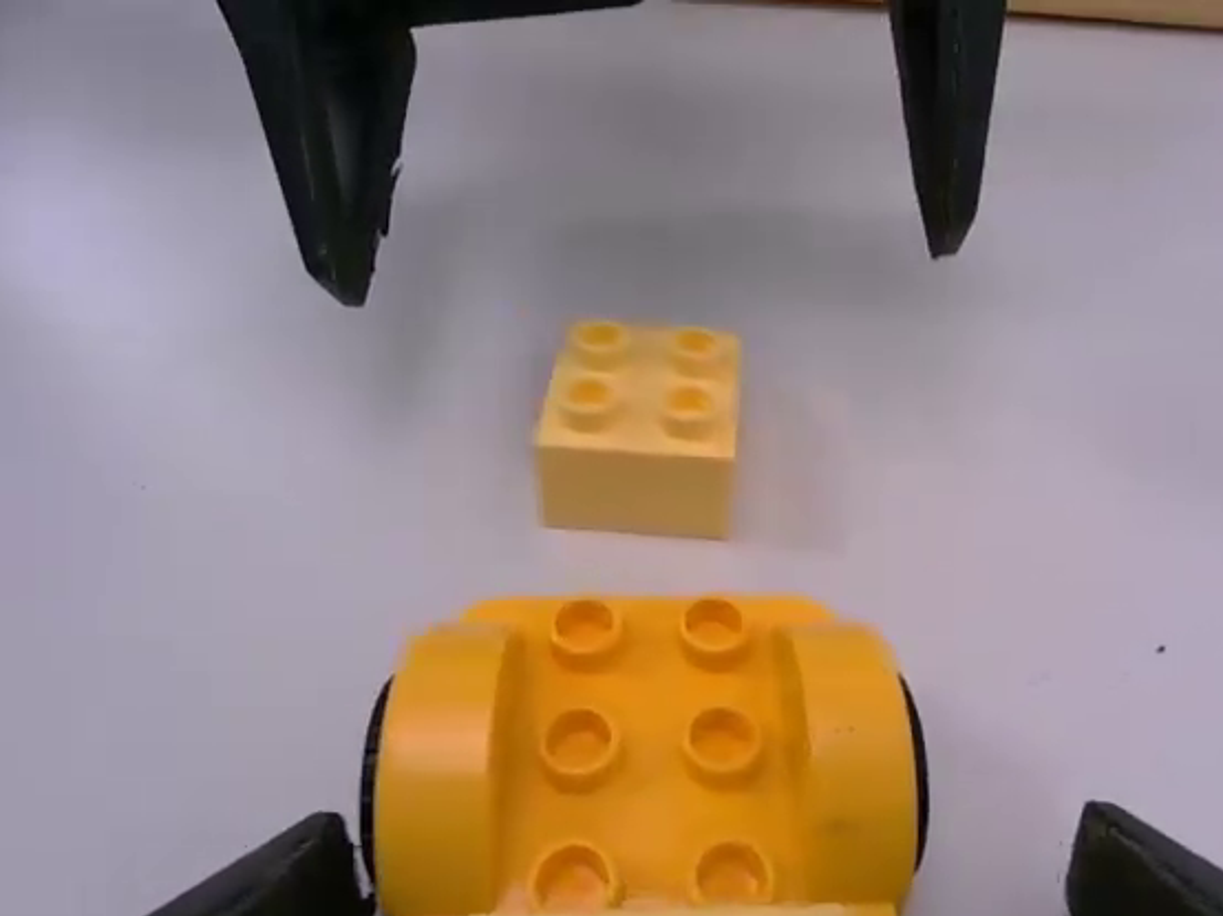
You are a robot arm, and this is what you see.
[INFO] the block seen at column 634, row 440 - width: 0.033m
